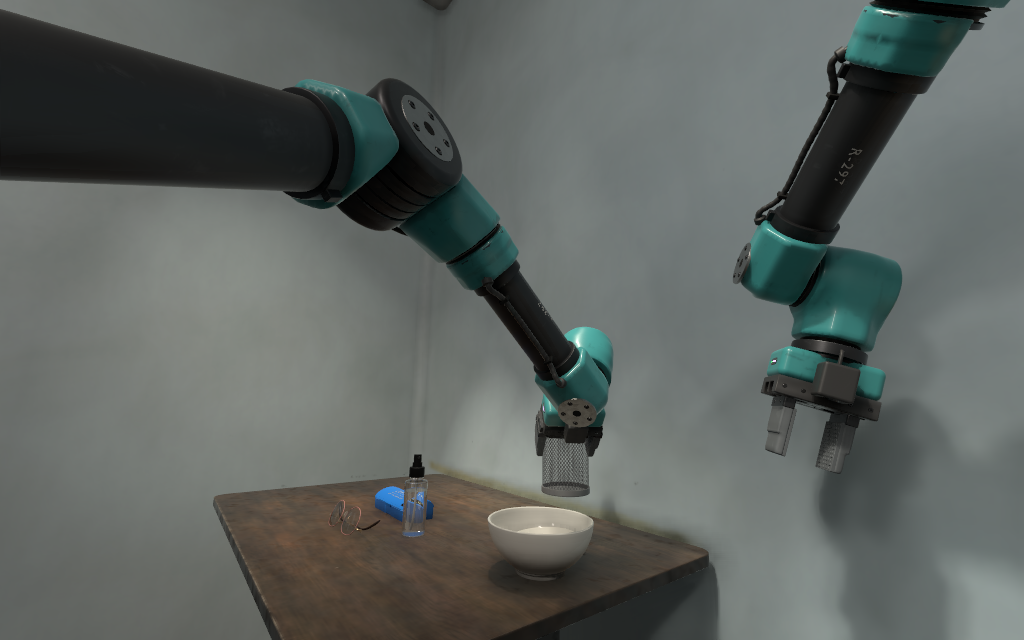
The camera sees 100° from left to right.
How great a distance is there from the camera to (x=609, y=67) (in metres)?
1.048

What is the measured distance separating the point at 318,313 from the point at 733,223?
1217mm

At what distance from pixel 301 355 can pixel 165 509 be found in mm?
505

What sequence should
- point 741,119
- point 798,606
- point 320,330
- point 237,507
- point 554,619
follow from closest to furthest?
point 554,619 → point 798,606 → point 741,119 → point 237,507 → point 320,330

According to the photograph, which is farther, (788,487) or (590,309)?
(590,309)

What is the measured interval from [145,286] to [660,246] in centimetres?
130.0

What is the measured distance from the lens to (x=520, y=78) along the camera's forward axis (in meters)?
1.349

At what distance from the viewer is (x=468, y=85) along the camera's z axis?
1.620 m

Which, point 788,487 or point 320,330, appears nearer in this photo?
point 788,487

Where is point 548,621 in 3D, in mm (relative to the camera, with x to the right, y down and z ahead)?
(40, 332, 477)

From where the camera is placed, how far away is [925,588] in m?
0.516

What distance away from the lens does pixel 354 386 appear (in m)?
1.450

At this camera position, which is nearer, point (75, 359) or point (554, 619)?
point (554, 619)

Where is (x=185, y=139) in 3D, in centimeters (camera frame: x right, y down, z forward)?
(-16.8, -9.3, 22.3)

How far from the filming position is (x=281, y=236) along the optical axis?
54.02 inches

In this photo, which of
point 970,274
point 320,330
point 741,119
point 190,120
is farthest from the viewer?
point 320,330

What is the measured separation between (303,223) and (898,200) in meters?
1.472

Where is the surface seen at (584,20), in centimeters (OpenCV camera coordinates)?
(19.1, -79.0, 114.4)

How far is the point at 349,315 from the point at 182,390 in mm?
497

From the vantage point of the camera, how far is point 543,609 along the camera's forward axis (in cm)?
49.4

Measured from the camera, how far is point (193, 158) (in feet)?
0.760

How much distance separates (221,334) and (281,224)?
38.4 centimetres

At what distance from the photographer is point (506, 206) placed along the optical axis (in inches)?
51.88
